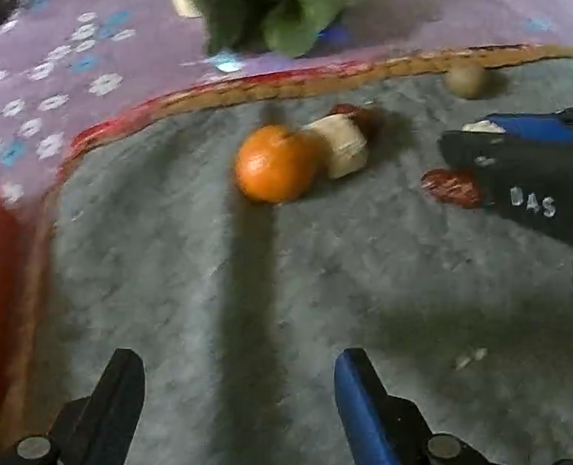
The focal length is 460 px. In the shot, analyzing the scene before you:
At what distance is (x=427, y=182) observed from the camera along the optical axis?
20.0 centimetres

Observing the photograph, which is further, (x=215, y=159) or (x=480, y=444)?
(x=215, y=159)

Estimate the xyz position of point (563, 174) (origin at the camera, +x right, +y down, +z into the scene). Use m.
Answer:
(0.083, -0.017, 0.117)

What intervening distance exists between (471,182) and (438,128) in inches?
2.00

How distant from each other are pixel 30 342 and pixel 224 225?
0.098m

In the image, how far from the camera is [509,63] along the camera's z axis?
0.250 m

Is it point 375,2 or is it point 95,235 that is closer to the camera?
point 95,235

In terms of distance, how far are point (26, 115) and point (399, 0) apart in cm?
29.8

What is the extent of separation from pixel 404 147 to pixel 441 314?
0.090 meters

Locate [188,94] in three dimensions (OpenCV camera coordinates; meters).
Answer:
(-0.054, -0.077, 0.242)

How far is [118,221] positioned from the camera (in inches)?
7.92

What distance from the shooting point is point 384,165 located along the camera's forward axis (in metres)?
0.216

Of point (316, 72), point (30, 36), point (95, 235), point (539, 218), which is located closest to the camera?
point (539, 218)

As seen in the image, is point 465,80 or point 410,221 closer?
point 410,221

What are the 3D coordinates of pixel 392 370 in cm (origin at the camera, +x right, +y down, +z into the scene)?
(3.9, 5.0, 15.8)

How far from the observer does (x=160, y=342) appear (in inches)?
6.66

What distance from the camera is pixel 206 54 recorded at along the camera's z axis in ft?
0.902

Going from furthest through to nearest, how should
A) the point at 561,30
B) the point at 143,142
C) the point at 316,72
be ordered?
1. the point at 561,30
2. the point at 316,72
3. the point at 143,142

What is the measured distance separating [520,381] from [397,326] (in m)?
0.054

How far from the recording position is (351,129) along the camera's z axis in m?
0.201

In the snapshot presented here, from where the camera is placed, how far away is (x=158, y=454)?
138mm

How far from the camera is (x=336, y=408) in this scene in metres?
0.152

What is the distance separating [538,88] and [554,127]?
0.285ft
